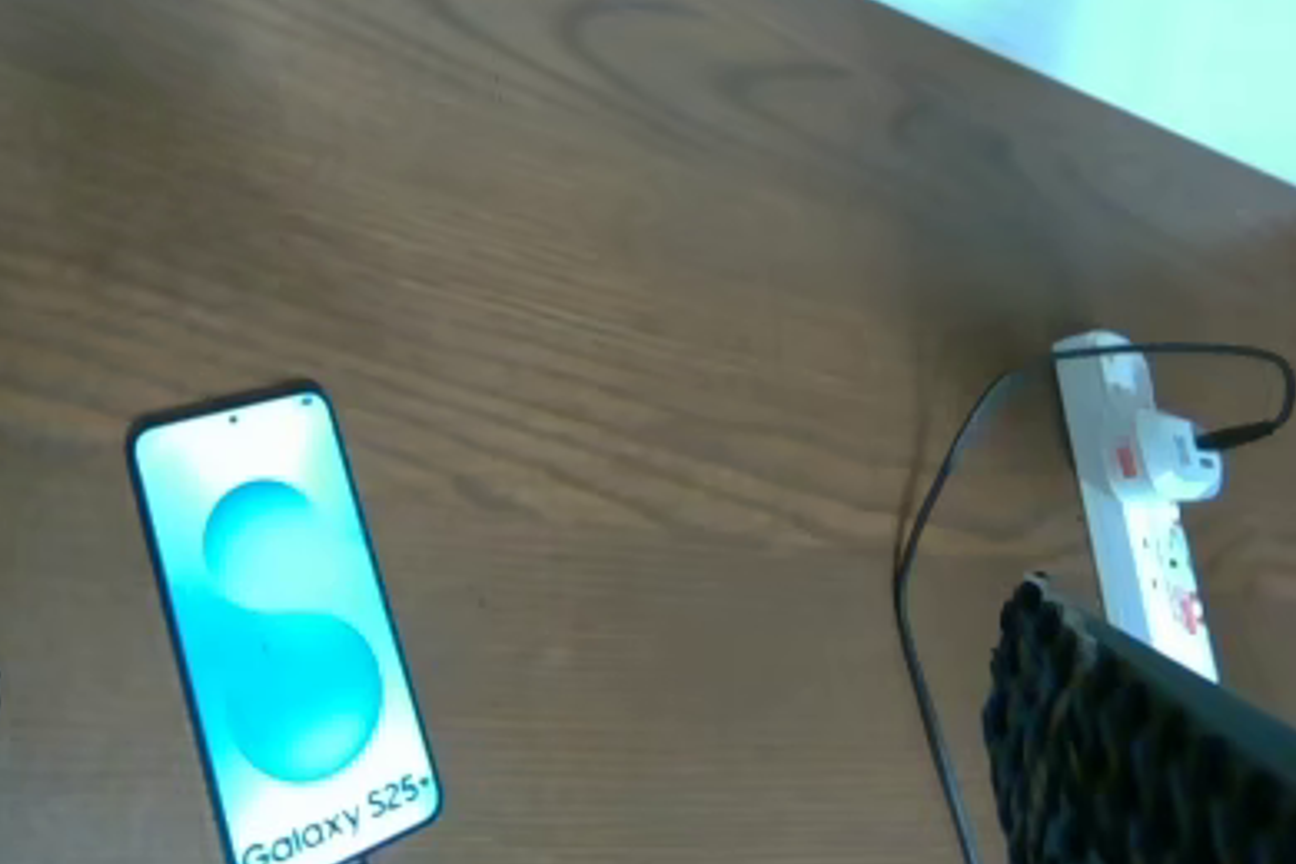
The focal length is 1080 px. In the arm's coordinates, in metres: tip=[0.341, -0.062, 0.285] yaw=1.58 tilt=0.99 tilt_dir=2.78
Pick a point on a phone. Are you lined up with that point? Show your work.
Phone: pixel (287, 652)
Spot straight below the gripper: (18, 738)
Offset right in the image: about 0.079 m
Offset up in the image: about 0.029 m
Image right, in the arm's axes = (cos(yaw), sin(yaw)) = (cos(1.58), sin(1.58)) = (-0.009, 1.000)
Image up, in the arm's axes = (-sin(yaw), cos(yaw)) = (-1.000, -0.009)
Move = offset right * image right + offset up * image up = 0.079 * (-0.009, 1.000) + 0.029 * (-1.000, -0.009) = (-0.030, 0.079) m
Target = tip + move = (0.341, -0.062) + (-0.030, 0.079) = (0.311, 0.017) m
Length of the move = sqrt((-0.030)^2 + 0.079^2) = 0.085 m
Lined up (within 0.02 m)? 0.085 >= 0.02, so no
